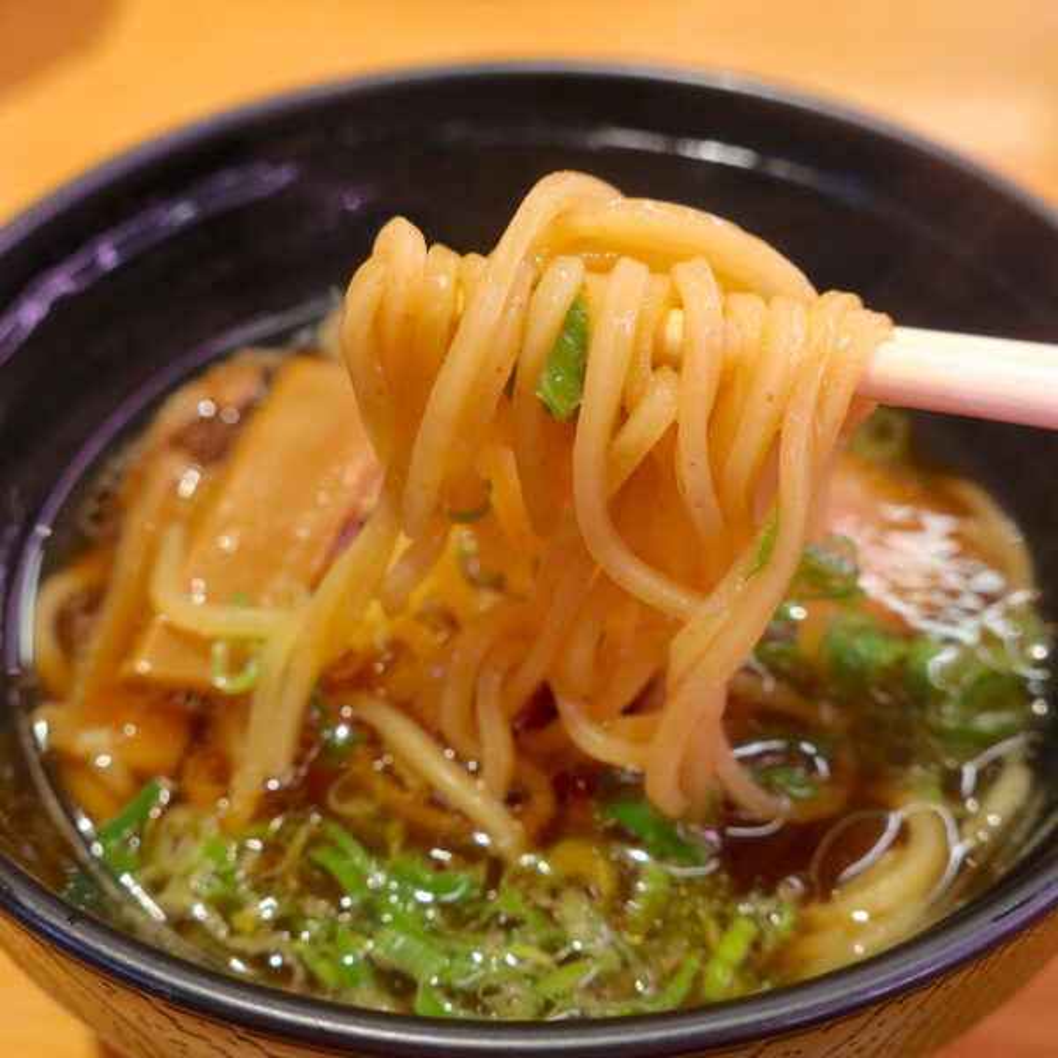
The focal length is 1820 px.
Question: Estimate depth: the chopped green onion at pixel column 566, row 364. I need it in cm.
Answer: 23.6

